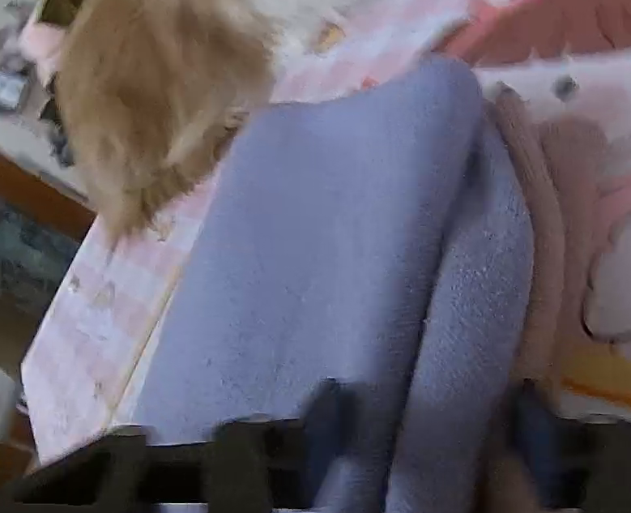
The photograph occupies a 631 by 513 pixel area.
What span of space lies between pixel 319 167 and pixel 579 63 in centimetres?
12.5

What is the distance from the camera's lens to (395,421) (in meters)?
0.137

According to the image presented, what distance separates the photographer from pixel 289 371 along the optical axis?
0.566 ft

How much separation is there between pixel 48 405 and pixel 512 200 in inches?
20.98

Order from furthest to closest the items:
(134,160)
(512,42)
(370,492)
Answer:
(134,160), (512,42), (370,492)

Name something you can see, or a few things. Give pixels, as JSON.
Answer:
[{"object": "stacked lavender garment", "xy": [362, 236]}]

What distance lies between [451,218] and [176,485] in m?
0.099

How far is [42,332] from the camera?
0.683 metres

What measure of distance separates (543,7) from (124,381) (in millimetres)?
365

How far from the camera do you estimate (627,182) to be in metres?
0.188

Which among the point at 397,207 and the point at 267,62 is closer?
the point at 397,207

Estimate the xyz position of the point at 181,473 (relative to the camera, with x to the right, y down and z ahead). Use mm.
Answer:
(-22, 33, 88)

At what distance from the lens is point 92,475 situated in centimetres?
8.3

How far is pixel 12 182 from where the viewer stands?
8.279 ft

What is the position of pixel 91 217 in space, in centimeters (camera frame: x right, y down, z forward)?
(-105.3, -17.6, 270.3)

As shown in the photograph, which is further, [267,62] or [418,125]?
[267,62]

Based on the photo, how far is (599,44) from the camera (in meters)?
0.229

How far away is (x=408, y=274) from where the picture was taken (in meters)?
0.148
